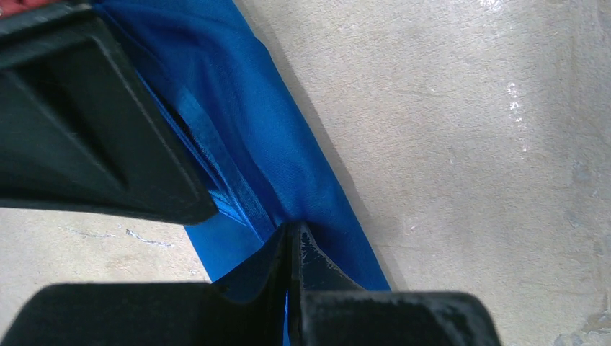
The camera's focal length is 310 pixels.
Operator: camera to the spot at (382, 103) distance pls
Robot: About 130 mm
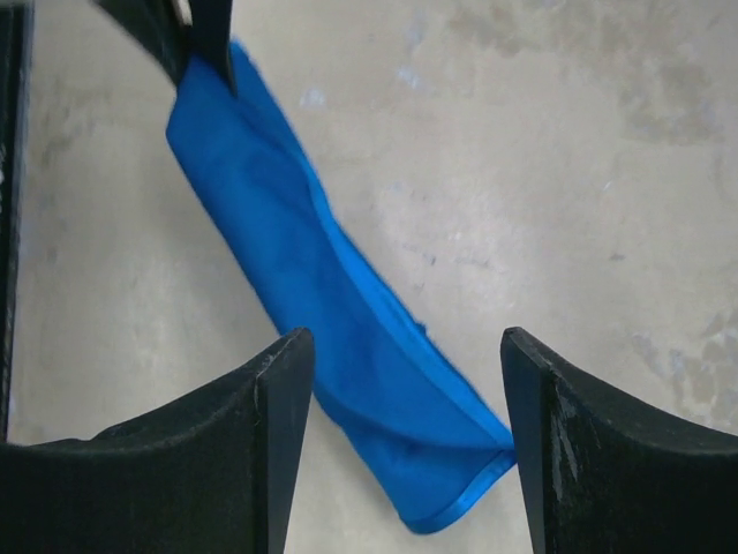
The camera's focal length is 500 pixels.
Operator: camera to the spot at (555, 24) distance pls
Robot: About 378 mm
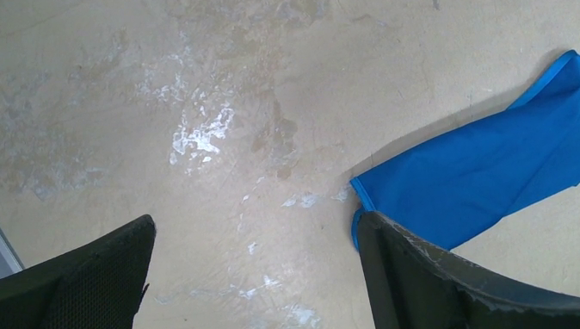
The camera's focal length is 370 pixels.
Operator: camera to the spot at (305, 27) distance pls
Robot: About 337 mm
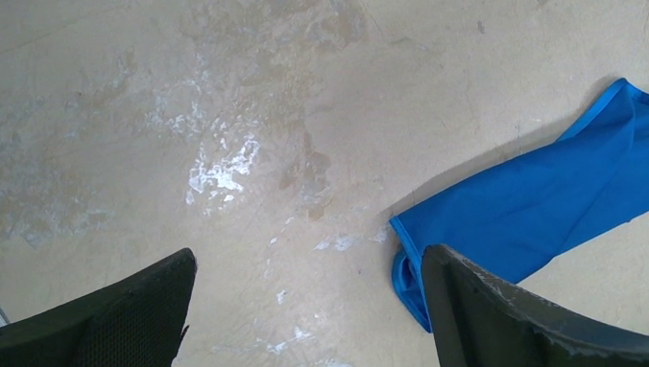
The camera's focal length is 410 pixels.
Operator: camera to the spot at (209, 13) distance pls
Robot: About 333 mm
